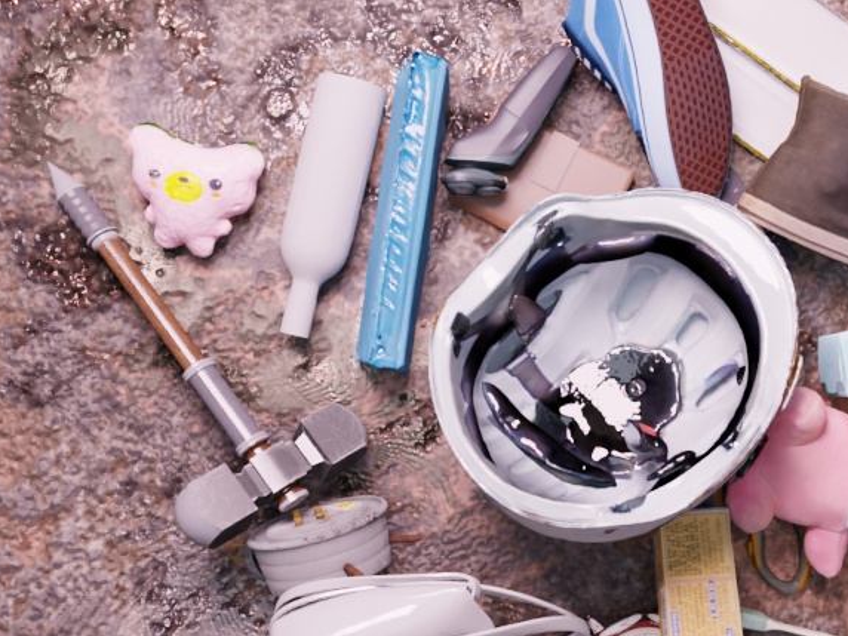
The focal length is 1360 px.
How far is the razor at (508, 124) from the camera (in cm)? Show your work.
Opposite edges: (575, 54), (444, 186)
Physical size across the line of sight ≈ 14.1 cm
Size in pixels = √((575 − 444)² + (186 − 54)²) = 186 px
Depth = focal length × physical size ÷ size in pixels = 1360 × 14.1 ÷ 186 = 103.1 cm
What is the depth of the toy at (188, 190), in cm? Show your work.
Opposite edges: (131, 169), (264, 169)
Physical size across the line of sight ≈ 10.0 cm
Size in pixels = 264 − 131 = 133 px
Depth = focal length × physical size ÷ size in pixels = 1360 × 10.0 ÷ 133 = 102.3 cm
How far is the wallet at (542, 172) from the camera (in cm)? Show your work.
Opposite edges: (452, 203), (602, 156)
Physical size across the line of sight ≈ 12.3 cm
Size in pixels = √((602 − 452)² + (203 − 156)²) = 157 px
Depth = focal length × physical size ÷ size in pixels = 1360 × 12.3 ÷ 157 = 106.5 cm
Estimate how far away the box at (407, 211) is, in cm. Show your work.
Opposite edges: (427, 53), (382, 369)
Physical size across the line of sight ≈ 23.7 cm
Size in pixels = √((427 − 382)² + (369 − 53)²) = 319 px
Depth = focal length × physical size ÷ size in pixels = 1360 × 23.7 ÷ 319 = 101.0 cm
